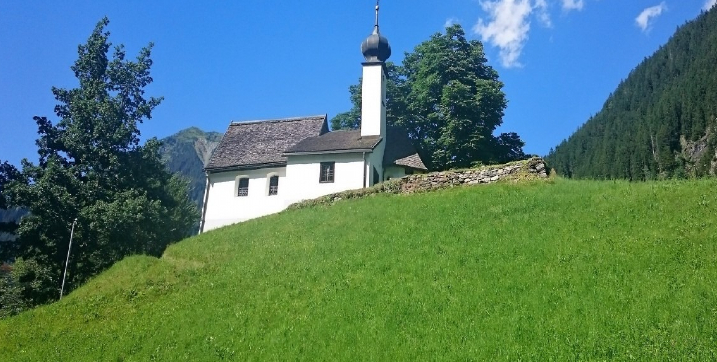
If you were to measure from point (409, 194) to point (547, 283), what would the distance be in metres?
14.0

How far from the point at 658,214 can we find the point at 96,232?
2548 centimetres

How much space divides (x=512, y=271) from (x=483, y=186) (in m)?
11.6

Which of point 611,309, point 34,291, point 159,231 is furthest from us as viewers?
point 159,231

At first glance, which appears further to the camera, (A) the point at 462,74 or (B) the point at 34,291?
(A) the point at 462,74

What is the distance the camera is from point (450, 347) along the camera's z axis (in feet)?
40.4

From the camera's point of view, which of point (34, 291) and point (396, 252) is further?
point (34, 291)

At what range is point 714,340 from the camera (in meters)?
10.8

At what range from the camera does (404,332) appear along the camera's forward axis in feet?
44.1

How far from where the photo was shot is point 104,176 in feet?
105

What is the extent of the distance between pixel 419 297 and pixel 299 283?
453 cm

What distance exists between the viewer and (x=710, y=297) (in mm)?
12430

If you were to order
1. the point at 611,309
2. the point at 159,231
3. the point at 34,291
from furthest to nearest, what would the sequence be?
the point at 159,231
the point at 34,291
the point at 611,309

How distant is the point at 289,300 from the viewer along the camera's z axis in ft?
55.4

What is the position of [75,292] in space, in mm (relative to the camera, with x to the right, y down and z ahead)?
(-10234, 4037, 21359)

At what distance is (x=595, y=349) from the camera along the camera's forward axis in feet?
36.7

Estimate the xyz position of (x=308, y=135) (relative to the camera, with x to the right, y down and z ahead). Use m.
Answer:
(-3.16, -2.90, 37.38)

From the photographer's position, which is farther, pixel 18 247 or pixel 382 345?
pixel 18 247

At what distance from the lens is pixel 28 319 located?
739 inches

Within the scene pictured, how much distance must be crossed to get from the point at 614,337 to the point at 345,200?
19314mm

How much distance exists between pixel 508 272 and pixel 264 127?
26.6 metres

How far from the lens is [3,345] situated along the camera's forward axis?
1719 centimetres

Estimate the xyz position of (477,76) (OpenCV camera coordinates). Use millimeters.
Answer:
(8166, -7155, 40312)
